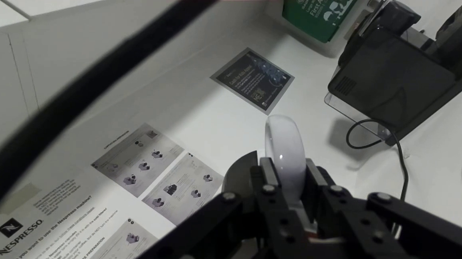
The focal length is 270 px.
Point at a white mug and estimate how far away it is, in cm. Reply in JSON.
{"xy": [283, 141], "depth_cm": 16.7}
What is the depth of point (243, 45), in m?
1.083
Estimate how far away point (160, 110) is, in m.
0.716
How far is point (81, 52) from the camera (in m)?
0.488
